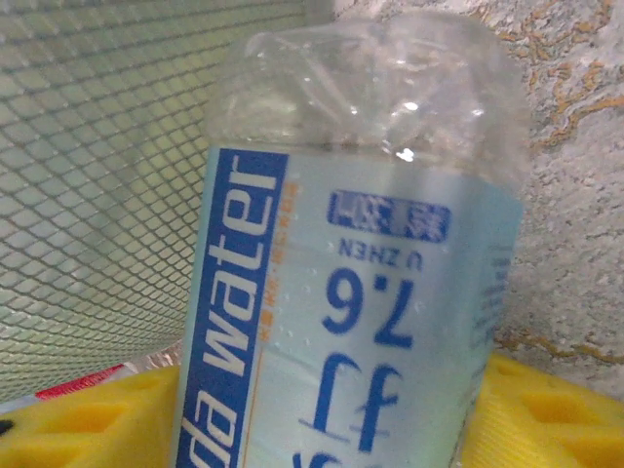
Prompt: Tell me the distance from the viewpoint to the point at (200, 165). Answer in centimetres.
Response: 9.5 centimetres

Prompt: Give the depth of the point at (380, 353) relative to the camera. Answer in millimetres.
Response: 53 millimetres

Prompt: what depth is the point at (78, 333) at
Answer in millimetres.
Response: 102 millimetres

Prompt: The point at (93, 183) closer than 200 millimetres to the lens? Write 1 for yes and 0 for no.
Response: 1

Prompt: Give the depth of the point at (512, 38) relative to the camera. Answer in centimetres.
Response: 9.3 centimetres

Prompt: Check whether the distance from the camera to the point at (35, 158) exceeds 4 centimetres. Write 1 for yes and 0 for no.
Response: 1

